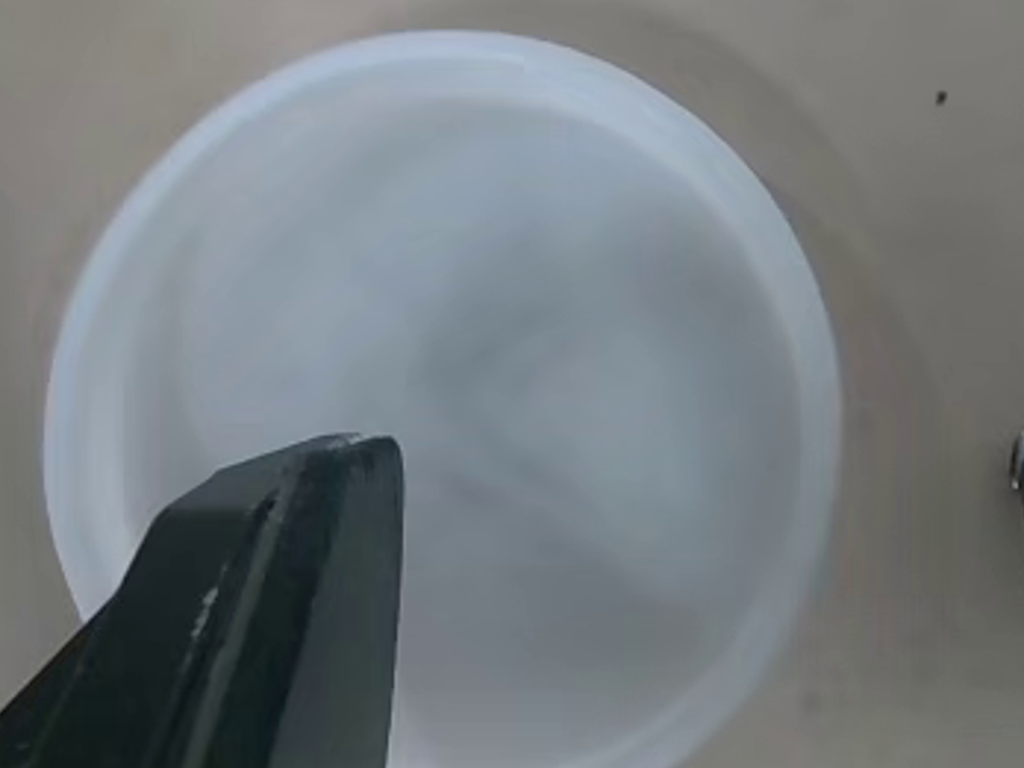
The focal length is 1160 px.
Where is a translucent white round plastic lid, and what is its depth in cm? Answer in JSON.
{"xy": [472, 248], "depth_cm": 10.2}
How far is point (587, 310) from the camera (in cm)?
10.1
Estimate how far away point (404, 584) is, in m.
0.104
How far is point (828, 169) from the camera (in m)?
0.101
